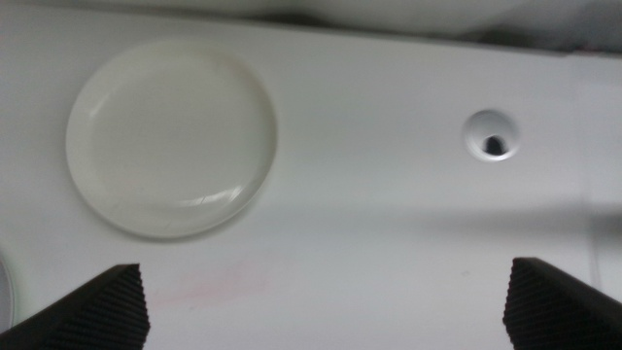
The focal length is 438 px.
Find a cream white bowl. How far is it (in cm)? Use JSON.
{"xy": [173, 136], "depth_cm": 41.7}
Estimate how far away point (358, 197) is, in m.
0.419
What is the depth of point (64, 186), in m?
0.394
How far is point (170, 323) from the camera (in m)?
0.369
